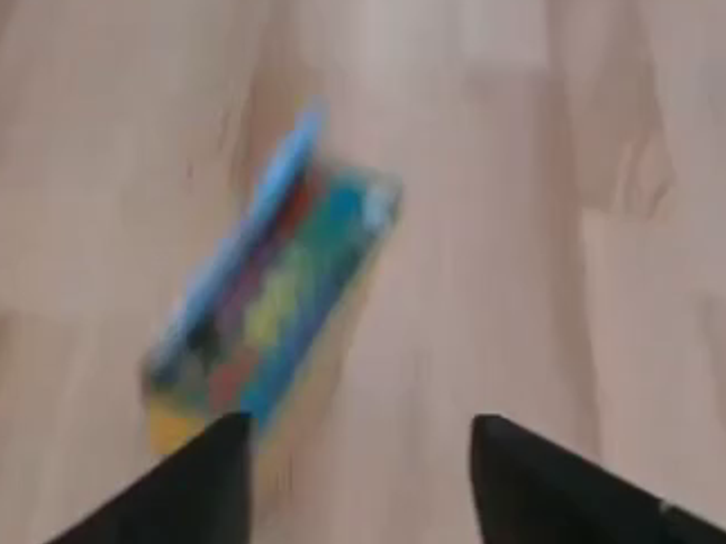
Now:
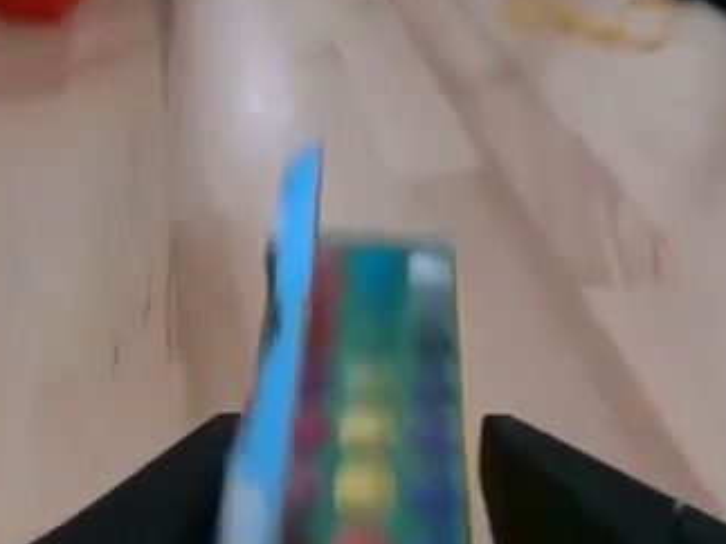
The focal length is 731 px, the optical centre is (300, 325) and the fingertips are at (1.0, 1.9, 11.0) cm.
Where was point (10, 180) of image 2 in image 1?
out of view
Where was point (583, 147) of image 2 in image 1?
[651, 68]
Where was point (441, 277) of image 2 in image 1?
[378, 218]
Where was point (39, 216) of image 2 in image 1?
[150, 30]
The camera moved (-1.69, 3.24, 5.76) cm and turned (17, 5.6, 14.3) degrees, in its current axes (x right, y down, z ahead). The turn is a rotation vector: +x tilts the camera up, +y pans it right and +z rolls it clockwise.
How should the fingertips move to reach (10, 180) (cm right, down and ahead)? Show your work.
Match in image 1: out of view, so can't triangulate
Estimated depth ~ 29.4 cm
Right of the camera ~ -11.8 cm
Down from the camera ~ -5.9 cm
From the fingertips = (right, down, depth) - fingertips = (-11.8, -5.9, 29.4) - (1.0, 1.9, 11.0) = (-12.8, -7.8, 18.4) cm
Between the fingers? no
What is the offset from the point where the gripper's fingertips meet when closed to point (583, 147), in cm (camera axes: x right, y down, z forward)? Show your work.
Match in image 1: (651, 68)
Lens distortion: small
With the camera's turn undone = (651, 68) rotated by (-17, -5.6, -14.3) degrees = (506, 237)
Parallax in y = 237 - 147 = 90 px
Pixels from centre = 237 - 325 = -88 px
Depth = (focal length * move down - pixels from centre * move ahead) / parallax = (731 * 3.24 - (-88) * 5.76) / 90 = (2368.44 - (-506.88)) / 90 = 2875.32 / 90 = 31.9 cm
Right of the camera ~ 12.5 cm
Down from the camera ~ -7.9 cm
From the fingertips = (right, down, depth) - fingertips = (12.5, -7.9, 31.9) - (1.0, 1.9, 11.0) = (11.5, -9.8, 20.9) cm
Between the fingers? no
